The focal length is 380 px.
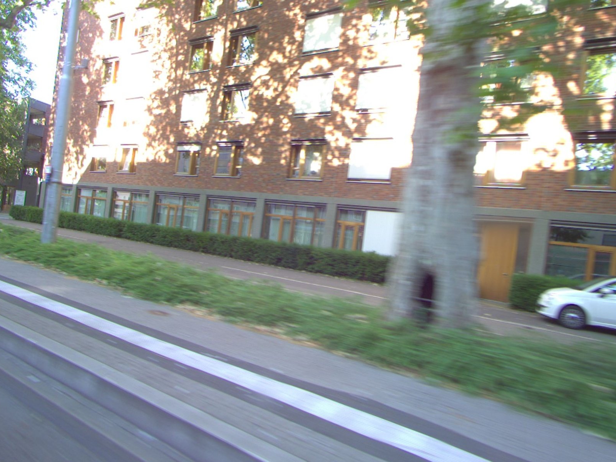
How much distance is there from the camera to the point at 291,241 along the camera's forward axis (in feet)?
61.7

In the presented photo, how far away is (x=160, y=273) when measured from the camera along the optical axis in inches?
243

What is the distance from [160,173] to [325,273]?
13.9 metres

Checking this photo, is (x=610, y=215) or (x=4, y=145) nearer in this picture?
(x=610, y=215)

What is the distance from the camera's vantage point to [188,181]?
22.4 metres

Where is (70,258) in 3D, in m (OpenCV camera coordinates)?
(-4.76, 0.53, 7.44)

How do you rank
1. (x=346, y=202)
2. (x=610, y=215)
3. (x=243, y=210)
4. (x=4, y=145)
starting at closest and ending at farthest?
(x=610, y=215) → (x=346, y=202) → (x=243, y=210) → (x=4, y=145)

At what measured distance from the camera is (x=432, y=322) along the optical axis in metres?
4.75

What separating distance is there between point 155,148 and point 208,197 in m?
5.73

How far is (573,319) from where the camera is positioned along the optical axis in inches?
388

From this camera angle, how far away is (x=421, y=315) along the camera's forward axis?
4.40 metres

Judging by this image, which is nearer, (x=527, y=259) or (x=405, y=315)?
(x=405, y=315)

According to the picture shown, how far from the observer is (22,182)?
4478 cm

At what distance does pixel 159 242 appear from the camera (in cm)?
2059

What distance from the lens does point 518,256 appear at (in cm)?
1411

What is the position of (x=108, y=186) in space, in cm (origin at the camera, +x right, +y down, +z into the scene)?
(-1396, -301, 2623)

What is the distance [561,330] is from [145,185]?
22895 millimetres

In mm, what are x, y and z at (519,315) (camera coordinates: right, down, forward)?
(6037, 2331, 11020)

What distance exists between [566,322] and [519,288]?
2334 millimetres

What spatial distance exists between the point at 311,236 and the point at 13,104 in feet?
135

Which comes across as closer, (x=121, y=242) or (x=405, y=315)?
(x=405, y=315)

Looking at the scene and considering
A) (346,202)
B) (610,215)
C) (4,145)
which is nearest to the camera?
(610,215)

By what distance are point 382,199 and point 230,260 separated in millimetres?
7450
